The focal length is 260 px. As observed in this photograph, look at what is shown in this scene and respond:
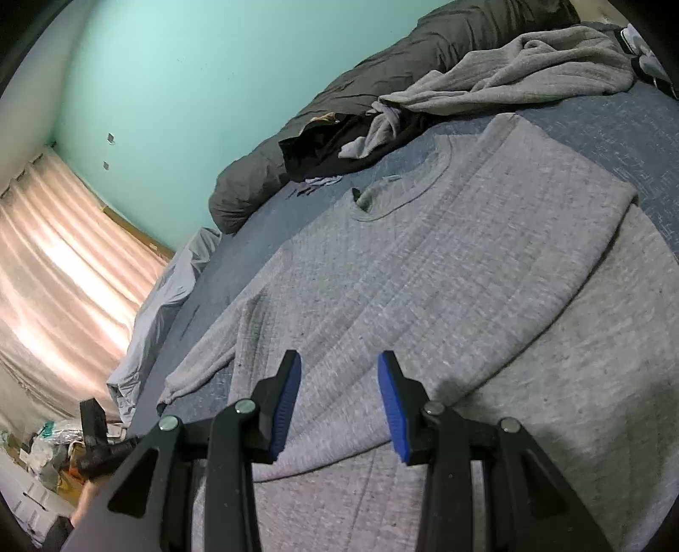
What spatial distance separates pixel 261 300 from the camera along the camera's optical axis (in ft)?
1.17

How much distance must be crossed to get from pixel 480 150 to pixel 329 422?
302mm

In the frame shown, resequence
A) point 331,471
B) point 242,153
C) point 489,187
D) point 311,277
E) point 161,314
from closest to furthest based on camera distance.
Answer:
point 331,471, point 489,187, point 311,277, point 161,314, point 242,153

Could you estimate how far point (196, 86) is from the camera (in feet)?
2.79

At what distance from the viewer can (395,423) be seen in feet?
0.24

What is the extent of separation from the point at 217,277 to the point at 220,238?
629 mm

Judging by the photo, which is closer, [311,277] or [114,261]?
[311,277]

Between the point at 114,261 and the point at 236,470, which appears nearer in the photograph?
the point at 236,470

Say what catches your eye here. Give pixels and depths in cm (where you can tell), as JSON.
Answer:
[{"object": "dark duvet", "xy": [361, 97], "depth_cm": 63.8}, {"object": "crumpled grey garment", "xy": [530, 71]}, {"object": "grey long-sleeved sweater", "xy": [445, 276], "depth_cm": 18.5}]

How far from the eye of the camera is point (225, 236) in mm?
1301

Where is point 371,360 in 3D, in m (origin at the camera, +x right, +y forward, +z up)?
(0.026, 0.192, -0.054)

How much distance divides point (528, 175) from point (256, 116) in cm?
120.8

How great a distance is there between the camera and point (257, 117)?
0.98m

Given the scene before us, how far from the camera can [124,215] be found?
5.123 feet

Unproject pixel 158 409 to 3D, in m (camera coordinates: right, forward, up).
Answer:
(-0.455, 0.495, -0.306)

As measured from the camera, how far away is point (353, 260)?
29.4 cm

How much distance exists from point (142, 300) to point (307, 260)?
5.778ft

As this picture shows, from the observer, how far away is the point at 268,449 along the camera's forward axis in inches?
2.42
